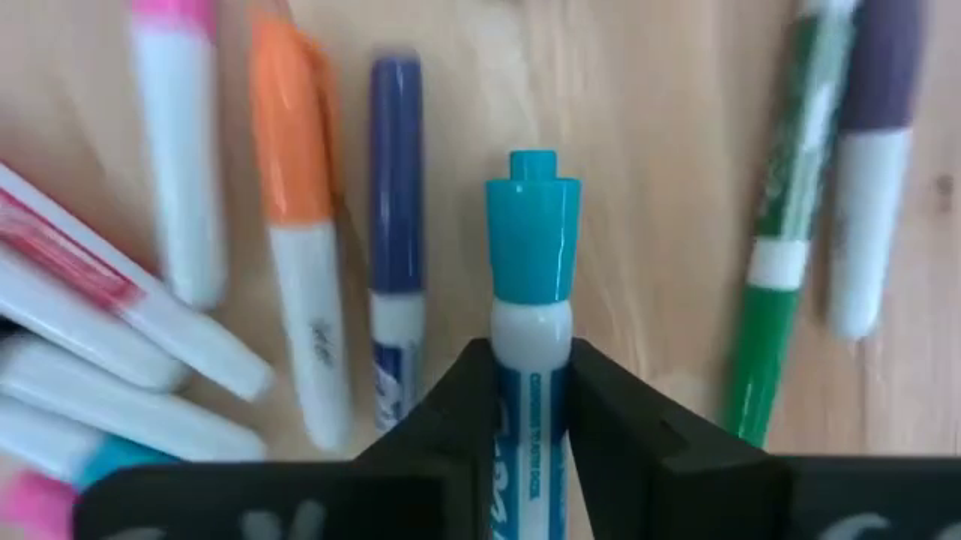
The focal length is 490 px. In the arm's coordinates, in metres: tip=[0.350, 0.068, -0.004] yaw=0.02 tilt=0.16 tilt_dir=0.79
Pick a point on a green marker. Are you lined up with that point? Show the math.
Green marker: at (784, 255)
Spot straight below the gripper: (528, 355)
Offset right in the picture ≈ 0.058 m
Offset up in the picture ≈ 0.022 m
Picture right, in the arm's axes = (cos(yaw), sin(yaw)) = (cos(0.02), sin(0.02)) = (1.000, 0.020)
Picture up, in the arm's axes = (-sin(yaw), cos(yaw)) = (-0.020, 1.000)
Move = offset right * picture right + offset up * picture up = 0.058 * (1.000, 0.020) + 0.022 * (-0.020, 1.000) = (0.058, 0.023) m
Goal = tip + move = (0.350, 0.068) + (0.058, 0.023) = (0.408, 0.091) m
Length of the move = sqrt(0.058^2 + 0.023^2) = 0.062 m
Lined up (within 0.02 m)? 0.062 >= 0.02, so no
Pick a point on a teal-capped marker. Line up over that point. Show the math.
Teal-capped marker: at (530, 285)
Spot straight below the gripper: (528, 355)
Offset right in the picture ≈ -0.004 m
Offset up in the picture ≈ 0.021 m
Picture right, in the arm's axes = (cos(yaw), sin(yaw)) = (cos(0.02), sin(0.02)) = (1.000, 0.020)
Picture up, in the arm's axes = (-sin(yaw), cos(yaw)) = (-0.020, 1.000)
Move = offset right * picture right + offset up * picture up = -0.004 * (1.000, 0.020) + 0.021 * (-0.020, 1.000) = (-0.004, 0.021) m
Goal = tip + move = (0.350, 0.068) + (-0.004, 0.021) = (0.346, 0.089) m
Length of the move = sqrt((-0.004)^2 + 0.021^2) = 0.021 m
Lined up before moving (within 0.02 m)? 0.021 >= 0.02, so no
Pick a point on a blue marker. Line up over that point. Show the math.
Blue marker: at (394, 248)
Spot straight below the gripper: (528, 355)
Offset right in the picture ≈ -0.028 m
Offset up in the picture ≈ 0.026 m
Picture right, in the arm's axes = (cos(yaw), sin(yaw)) = (cos(0.02), sin(0.02)) = (1.000, 0.020)
Picture up, in the arm's axes = (-sin(yaw), cos(yaw)) = (-0.020, 1.000)
Move = offset right * picture right + offset up * picture up = -0.028 * (1.000, 0.020) + 0.026 * (-0.020, 1.000) = (-0.029, 0.025) m
Goal = tip + move = (0.350, 0.068) + (-0.029, 0.025) = (0.321, 0.093) m
Length of the move = sqrt((-0.029)^2 + 0.025^2) = 0.038 m
Lined up before moving (within 0.02 m)? 0.038 >= 0.02, so no
